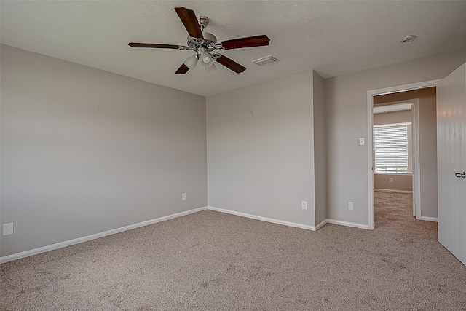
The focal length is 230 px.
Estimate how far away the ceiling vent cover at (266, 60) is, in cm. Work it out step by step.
Edges: (253, 63), (276, 57)
Real span ~ 30.5 cm
Span in pixels = sqrt((276 - 253)**2 + (63 - 57)**2) = 24 px
Distance = focal length * real span / span in pixels = 230 * 30.5 / 24 = 292.3 cm
